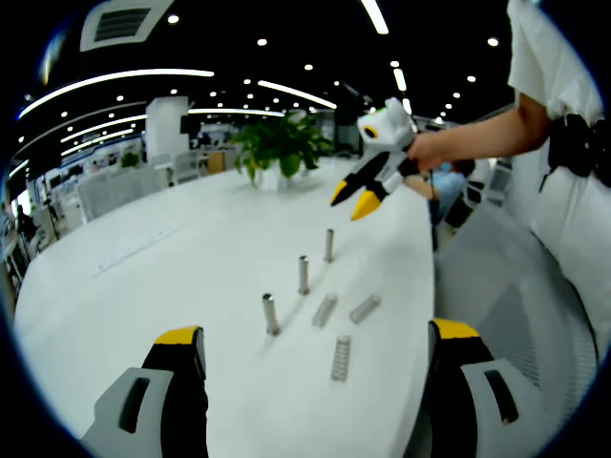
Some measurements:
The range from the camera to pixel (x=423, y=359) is 17cm.
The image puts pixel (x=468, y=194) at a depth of 180cm.
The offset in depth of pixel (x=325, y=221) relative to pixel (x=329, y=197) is -19cm.
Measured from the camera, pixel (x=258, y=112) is 517cm away.
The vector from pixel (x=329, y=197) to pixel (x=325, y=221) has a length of 22cm.
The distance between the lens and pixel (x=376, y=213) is 57cm.
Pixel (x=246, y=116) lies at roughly 520cm from the camera.
